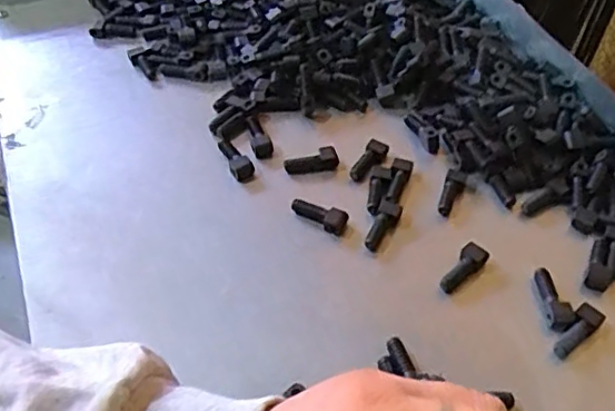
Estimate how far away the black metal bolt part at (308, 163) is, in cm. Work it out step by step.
Edge pixels: (284, 167), (338, 157)
Real span ≈ 3.7 cm
Apparent span = √((338 - 284)² + (167 - 157)²) = 55 px
Focal length ≈ 660 px
Depth = focal length × real span / apparent span = 660 × 3.7 / 55 = 44.4 cm
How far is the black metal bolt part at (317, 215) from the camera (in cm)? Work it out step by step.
Edge pixels: (291, 203), (346, 226)
Real span ≈ 3.6 cm
Apparent span = √((346 - 291)² + (226 - 203)²) = 60 px
Depth = focal length × real span / apparent span = 660 × 3.6 / 60 = 39.6 cm
